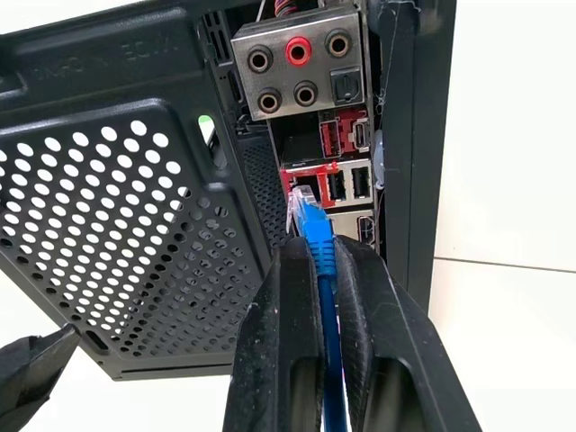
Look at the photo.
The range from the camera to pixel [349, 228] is 6 inches.
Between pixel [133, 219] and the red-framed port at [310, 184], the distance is 3 inches.
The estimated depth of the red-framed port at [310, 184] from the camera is 5 inches.
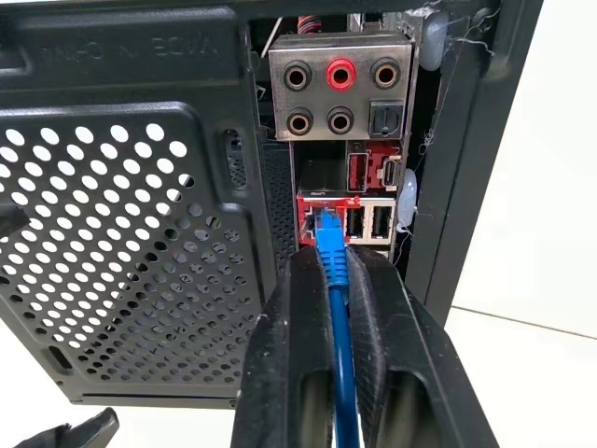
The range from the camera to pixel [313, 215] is 5 inches.
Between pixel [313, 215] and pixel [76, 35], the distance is 3 inches.
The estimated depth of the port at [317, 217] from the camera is 5 inches.
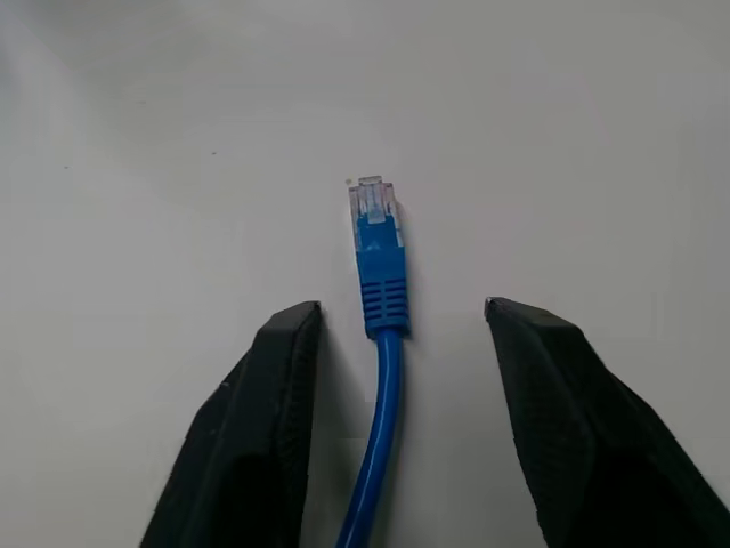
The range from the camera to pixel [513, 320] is 3 inches.
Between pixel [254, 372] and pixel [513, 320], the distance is 2 inches.
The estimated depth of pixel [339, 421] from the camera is 4 inches.
